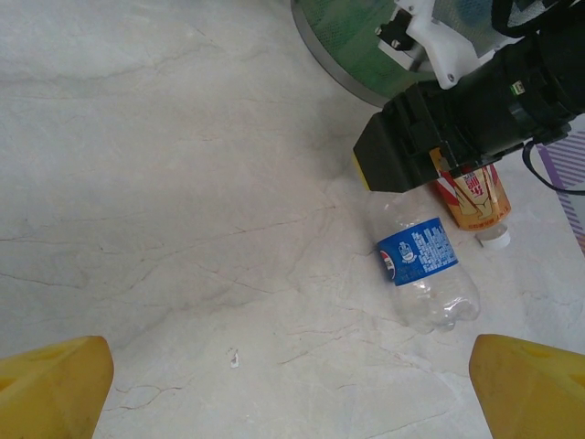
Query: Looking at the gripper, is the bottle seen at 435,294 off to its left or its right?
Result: right
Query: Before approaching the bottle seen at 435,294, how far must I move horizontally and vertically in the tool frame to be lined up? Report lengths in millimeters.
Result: right 119 millimeters, down 108 millimeters
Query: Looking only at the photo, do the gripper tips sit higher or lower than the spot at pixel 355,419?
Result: higher
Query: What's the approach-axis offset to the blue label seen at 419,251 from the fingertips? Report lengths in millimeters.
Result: 181 millimeters
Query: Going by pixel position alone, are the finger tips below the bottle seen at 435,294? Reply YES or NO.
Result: YES
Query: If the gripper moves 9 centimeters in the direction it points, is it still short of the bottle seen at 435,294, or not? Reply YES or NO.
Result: YES
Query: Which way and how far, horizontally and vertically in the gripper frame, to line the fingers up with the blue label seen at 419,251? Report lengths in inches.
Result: right 4.2 inches, down 3.0 inches
